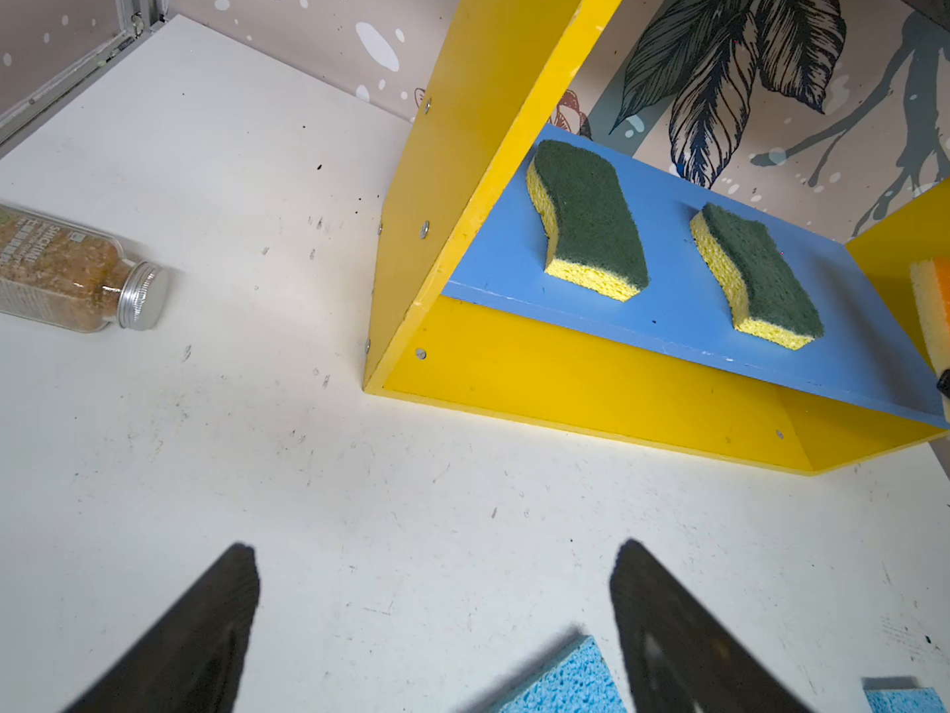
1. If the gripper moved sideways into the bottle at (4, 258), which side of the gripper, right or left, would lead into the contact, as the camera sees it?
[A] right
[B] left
[B]
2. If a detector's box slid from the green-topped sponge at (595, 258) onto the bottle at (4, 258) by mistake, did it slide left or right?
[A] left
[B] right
[A]
